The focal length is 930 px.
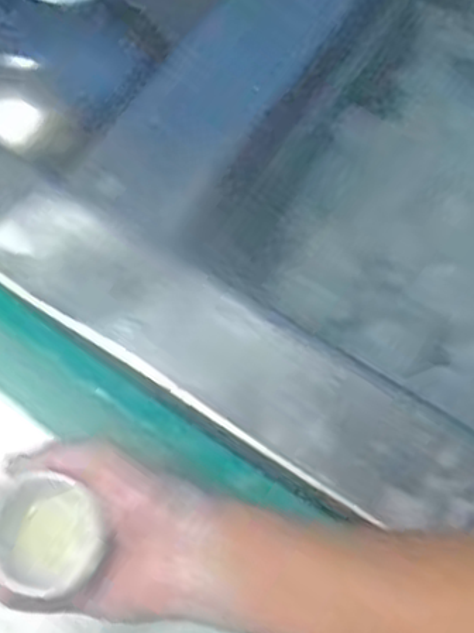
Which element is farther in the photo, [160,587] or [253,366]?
[253,366]

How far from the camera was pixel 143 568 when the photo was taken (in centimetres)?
50.6

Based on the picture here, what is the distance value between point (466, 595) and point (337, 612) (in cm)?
6.3

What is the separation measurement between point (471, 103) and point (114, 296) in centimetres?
47.1

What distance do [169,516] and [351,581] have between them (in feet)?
0.325

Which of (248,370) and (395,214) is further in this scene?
(395,214)

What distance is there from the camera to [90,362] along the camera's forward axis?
2.027 ft

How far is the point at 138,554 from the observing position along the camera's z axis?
20.02 inches

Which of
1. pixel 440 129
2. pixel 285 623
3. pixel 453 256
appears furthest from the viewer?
pixel 440 129

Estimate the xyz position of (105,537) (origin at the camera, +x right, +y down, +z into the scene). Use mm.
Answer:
(-74, 122, 523)

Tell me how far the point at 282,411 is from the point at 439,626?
22.6 centimetres

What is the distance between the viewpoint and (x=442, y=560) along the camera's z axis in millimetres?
470

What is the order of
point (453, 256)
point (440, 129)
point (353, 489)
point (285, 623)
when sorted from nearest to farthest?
point (285, 623), point (353, 489), point (453, 256), point (440, 129)

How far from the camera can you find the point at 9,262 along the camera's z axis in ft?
2.245

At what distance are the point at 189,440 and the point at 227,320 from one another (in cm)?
10.3

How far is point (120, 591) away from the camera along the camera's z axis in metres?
0.514

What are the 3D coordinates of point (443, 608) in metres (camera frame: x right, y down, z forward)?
(0.096, 0.136, 0.461)

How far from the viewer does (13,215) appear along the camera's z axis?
0.701 m

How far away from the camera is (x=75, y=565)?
51.5 centimetres

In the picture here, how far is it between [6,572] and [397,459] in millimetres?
279

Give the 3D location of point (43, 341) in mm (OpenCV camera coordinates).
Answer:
(-131, 17, 620)

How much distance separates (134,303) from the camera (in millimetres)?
674

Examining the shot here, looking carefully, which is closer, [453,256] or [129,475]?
[129,475]
